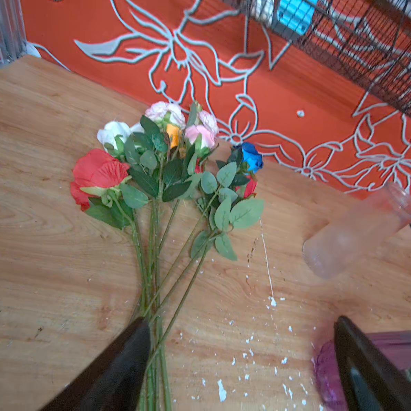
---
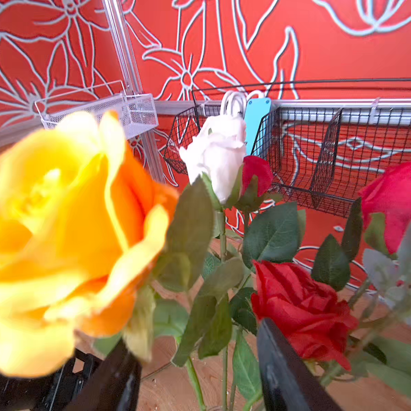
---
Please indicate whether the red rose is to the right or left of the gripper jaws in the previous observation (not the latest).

left

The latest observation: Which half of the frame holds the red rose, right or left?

right

